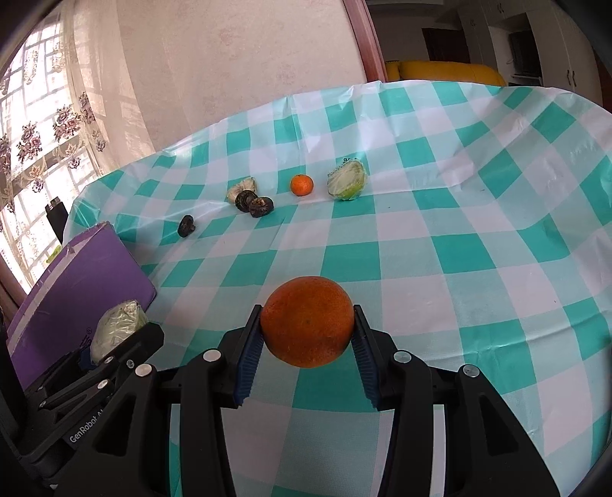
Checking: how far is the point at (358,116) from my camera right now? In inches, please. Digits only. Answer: 14.7
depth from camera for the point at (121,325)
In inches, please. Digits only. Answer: 4.8
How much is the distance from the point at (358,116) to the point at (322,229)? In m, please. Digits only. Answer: 0.250
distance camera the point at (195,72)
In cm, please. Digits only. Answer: 69.5
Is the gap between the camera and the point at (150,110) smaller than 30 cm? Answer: Nope
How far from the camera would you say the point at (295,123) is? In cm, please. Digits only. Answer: 41.8
